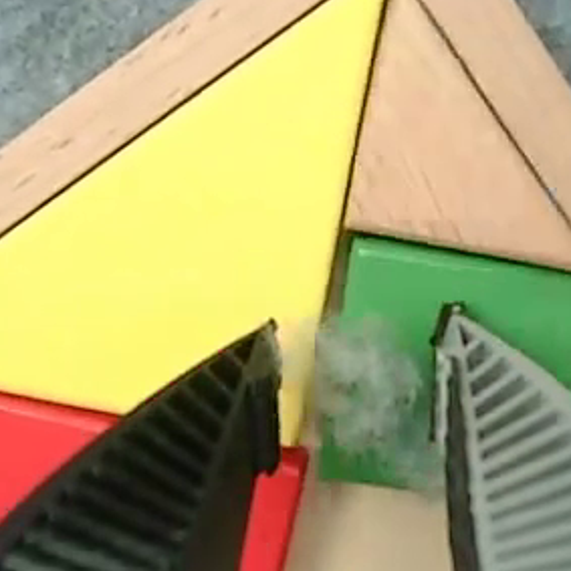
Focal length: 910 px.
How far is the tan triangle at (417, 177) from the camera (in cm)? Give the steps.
Actual span ≈ 2.5 cm
Edges: (346, 225), (499, 123)
Apparent span = sqrt((499 - 346)^2 + (225 - 123)^2) = 184 px
Depth = focal length * actual span / apparent span = 910 * 2.5 / 184 = 12.4 cm
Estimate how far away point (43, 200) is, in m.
0.128
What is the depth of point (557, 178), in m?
0.123
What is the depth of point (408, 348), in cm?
12.6
